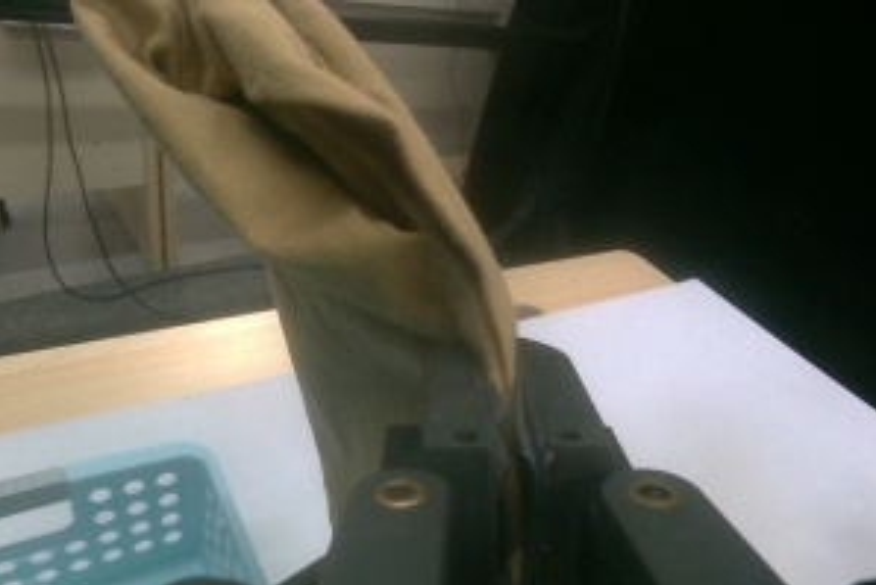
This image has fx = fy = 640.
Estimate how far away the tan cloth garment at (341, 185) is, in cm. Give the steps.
Physical span ≈ 3.2 cm
Opposite edges: (243, 237), (426, 141)
Span in the image = sqrt((426 - 243)^2 + (237 - 141)^2) = 207 px
Distance = focal length * physical span / span in the image = 640 * 3.2 / 207 = 9.9 cm
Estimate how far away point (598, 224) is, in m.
1.570
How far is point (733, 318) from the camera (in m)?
0.713
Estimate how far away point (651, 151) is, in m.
1.379
